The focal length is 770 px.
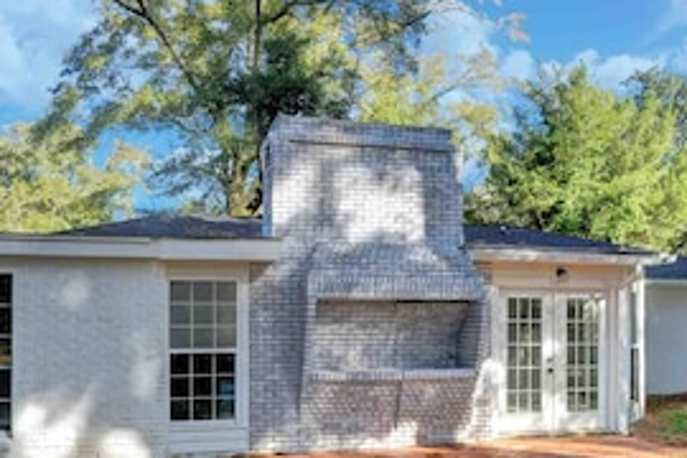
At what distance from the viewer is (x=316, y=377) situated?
970 centimetres

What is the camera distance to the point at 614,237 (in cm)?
2226

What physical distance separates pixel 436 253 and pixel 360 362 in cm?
185

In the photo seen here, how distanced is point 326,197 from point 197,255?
206cm

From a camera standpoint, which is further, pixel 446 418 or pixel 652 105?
pixel 652 105

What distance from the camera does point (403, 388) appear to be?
10054mm

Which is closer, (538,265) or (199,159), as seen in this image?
(538,265)

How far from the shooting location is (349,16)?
23.7m

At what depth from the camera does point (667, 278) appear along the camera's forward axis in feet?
50.2

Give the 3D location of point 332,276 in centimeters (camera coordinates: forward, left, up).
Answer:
(965, 14, -62)

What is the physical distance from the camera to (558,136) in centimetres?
2255

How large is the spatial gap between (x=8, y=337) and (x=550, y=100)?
18378 millimetres

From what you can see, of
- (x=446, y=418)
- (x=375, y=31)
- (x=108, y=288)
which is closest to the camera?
(x=108, y=288)

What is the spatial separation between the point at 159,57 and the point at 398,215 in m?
15.7

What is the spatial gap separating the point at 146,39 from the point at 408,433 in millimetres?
17546

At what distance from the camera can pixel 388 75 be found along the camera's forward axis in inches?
969

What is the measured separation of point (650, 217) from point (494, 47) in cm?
773

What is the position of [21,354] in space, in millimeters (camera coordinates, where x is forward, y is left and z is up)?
(8228, 3416, -1368)

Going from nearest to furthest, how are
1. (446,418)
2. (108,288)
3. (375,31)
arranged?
(108,288)
(446,418)
(375,31)

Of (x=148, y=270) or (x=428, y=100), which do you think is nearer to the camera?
(x=148, y=270)

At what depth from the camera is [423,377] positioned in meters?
9.95

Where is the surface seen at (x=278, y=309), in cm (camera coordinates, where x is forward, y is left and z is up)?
(988, 83, -106)

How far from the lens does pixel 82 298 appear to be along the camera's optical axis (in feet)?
27.9
